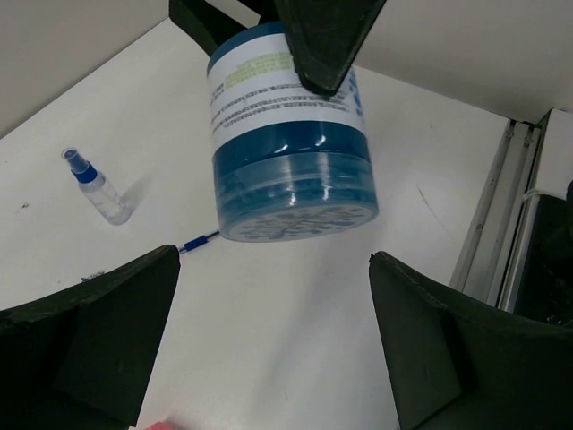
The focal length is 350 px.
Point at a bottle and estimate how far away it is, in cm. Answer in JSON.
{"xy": [96, 187], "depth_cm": 41.0}
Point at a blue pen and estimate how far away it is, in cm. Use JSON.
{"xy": [200, 241], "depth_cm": 45.4}
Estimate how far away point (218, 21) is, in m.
0.196
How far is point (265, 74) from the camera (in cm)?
12.2
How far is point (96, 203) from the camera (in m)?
0.429
